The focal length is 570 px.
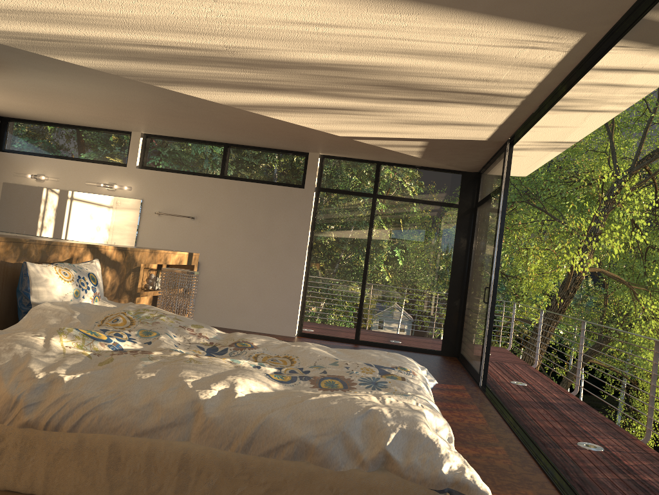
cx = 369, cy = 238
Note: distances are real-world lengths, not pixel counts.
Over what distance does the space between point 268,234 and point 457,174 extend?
2664mm

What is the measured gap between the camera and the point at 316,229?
7720 millimetres

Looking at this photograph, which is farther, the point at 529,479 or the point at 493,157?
the point at 493,157

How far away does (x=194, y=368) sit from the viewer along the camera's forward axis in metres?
1.98

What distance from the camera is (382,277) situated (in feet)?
25.1

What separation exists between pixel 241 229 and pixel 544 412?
4.56 meters

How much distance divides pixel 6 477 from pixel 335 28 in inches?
93.7

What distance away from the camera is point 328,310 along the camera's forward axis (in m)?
7.66

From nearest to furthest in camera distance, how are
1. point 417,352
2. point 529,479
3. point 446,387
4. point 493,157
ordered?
point 529,479 < point 446,387 < point 493,157 < point 417,352

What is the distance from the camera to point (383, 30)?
3.00m

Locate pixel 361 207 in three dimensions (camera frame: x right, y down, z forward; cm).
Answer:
(-11, -42, 771)

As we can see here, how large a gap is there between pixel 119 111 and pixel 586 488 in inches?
201

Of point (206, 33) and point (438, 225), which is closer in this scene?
point (206, 33)

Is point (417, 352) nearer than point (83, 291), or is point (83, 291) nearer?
point (83, 291)

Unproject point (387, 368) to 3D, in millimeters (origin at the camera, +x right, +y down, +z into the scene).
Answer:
(79, 581, 2544)

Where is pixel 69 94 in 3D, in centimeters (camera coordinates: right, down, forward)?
(-249, -120, 473)

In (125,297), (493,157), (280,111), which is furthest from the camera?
(493,157)

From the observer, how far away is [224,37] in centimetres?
302

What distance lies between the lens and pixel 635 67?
374 cm

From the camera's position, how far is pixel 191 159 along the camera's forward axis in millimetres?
7813

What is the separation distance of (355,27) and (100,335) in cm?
192

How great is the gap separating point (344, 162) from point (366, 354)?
16.7 feet

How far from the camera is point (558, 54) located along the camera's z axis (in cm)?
343
